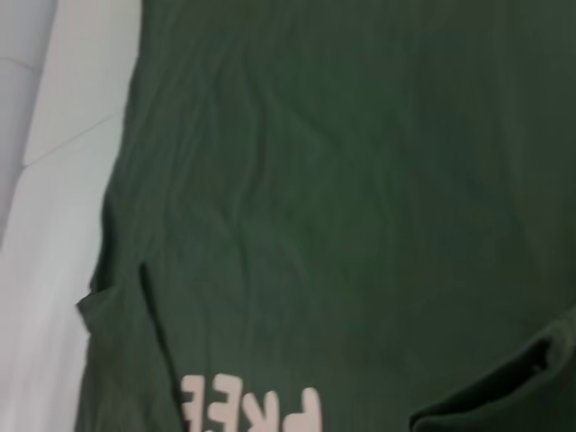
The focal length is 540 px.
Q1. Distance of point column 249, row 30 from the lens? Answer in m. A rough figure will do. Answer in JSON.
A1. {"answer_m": 0.50}

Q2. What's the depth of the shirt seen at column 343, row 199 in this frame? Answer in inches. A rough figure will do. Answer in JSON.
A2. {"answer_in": 14}

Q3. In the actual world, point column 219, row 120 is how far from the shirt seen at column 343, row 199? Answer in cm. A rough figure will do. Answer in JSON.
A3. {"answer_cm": 19}

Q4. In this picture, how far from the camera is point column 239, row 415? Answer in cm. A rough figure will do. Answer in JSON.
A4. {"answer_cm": 37}

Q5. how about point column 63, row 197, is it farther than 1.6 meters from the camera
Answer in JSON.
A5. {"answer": false}

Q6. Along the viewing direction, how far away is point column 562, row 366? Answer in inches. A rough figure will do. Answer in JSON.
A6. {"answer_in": 9}

